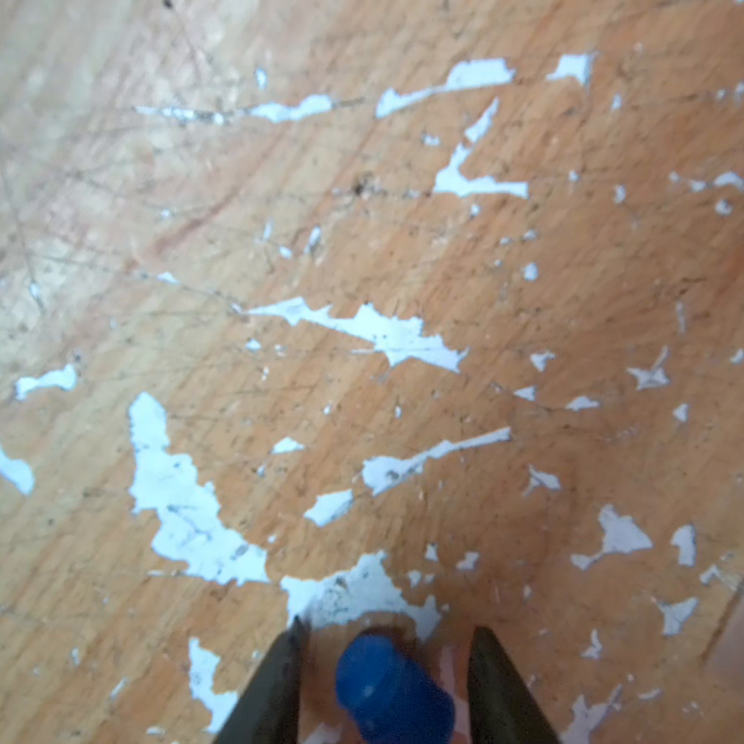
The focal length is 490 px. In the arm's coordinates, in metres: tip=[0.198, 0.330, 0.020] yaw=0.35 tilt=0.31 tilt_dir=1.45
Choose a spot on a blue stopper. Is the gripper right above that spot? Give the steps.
Blue stopper: at (393, 702)
Spot straight below the gripper: (389, 657)
Offset right in the image ~ 0.000 m
Offset up in the image ~ -0.001 m
Image right, in the arm's axes = (cos(yaw), sin(yaw)) = (cos(0.35), sin(0.35)) = (0.939, 0.343)
Image up, in the arm's axes = (-sin(yaw), cos(yaw)) = (-0.343, 0.939)
Move = offset right * image right + offset up * image up = 0.000 * (0.939, 0.343) + (-0.001) * (-0.343, 0.939) = (0.000, -0.001) m
Target = tip + move = (0.198, 0.330) + (0.000, -0.001) = (0.198, 0.329) m
Length of the move = sqrt(0.000**2 + (-0.001)**2) = 0.001 m
Lined up (within 0.02 m)? 0.001 < 0.02, so yes
